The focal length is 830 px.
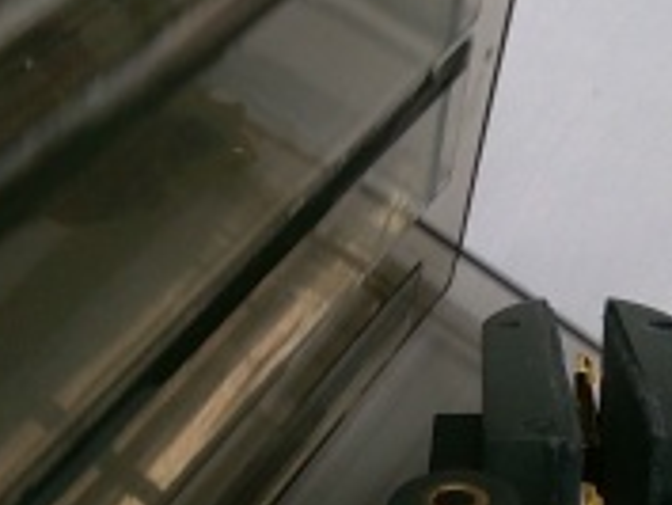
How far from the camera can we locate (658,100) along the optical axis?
18.9 centimetres

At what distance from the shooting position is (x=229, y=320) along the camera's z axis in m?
0.09

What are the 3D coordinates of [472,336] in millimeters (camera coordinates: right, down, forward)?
(27, 16, 159)

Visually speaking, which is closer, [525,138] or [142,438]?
[142,438]

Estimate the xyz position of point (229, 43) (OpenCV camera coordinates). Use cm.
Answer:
(-0.7, -1.5, 6.5)

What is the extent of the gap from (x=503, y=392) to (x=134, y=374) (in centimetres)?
3.7

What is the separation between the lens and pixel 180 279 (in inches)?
3.10

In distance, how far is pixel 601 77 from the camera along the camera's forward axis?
0.633ft

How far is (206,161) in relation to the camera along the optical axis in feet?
0.23

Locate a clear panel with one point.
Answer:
(404, 434)

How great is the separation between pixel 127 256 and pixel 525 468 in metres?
0.04

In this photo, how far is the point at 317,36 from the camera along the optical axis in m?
0.07

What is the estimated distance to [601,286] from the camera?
166mm

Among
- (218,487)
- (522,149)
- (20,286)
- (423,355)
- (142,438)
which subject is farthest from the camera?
(522,149)

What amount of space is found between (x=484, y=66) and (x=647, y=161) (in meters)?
0.09

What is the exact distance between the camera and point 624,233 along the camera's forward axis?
17.2 cm

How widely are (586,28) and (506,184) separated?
0.170 feet

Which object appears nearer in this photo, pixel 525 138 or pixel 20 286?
pixel 20 286
